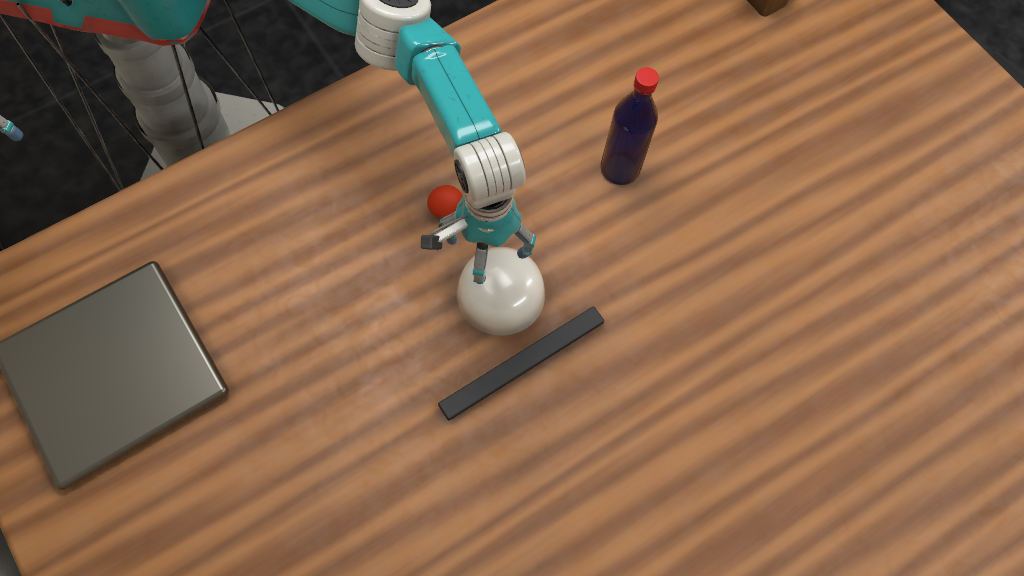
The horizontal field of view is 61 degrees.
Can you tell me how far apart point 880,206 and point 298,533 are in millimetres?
1035

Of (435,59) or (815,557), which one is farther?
(815,557)

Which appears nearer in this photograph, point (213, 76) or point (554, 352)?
point (554, 352)

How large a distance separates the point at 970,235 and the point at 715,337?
467 mm

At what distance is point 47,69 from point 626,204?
189.8 centimetres

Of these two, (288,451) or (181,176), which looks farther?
(181,176)

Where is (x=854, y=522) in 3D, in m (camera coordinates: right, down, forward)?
(0.483, 0.330, 1.228)

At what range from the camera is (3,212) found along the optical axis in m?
2.294

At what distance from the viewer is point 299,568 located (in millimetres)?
1179

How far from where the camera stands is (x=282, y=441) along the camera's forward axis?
124.3 cm

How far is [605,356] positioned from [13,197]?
5.925ft

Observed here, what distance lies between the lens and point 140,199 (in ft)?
4.527

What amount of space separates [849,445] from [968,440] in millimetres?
178

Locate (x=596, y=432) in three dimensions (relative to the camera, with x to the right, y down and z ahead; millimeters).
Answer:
(123, 210, 1264)

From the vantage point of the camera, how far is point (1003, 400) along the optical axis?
4.279ft

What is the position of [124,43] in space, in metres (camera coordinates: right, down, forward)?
(-0.693, -0.437, 1.559)

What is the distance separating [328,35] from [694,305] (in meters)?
1.640

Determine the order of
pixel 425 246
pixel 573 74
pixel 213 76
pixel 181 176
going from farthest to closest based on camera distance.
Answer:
1. pixel 213 76
2. pixel 573 74
3. pixel 181 176
4. pixel 425 246

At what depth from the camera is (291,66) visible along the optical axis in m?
2.499

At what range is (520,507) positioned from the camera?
122.0cm

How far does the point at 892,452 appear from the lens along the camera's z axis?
1.268 metres

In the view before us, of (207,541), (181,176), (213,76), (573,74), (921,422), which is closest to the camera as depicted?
(207,541)

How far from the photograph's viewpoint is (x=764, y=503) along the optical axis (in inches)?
48.58
